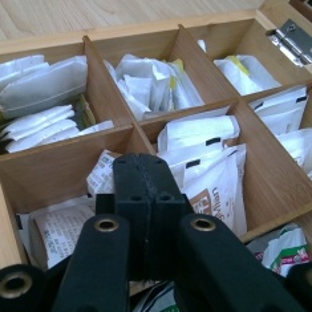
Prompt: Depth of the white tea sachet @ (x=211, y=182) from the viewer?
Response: 6.3 in

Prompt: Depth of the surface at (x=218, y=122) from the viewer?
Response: 6.8 in

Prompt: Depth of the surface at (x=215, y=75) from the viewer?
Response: 7.4 in

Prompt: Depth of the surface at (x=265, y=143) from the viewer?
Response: 6.7 in

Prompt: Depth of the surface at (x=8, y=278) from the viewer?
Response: 2.0 in

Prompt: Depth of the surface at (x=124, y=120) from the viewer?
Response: 6.0 in

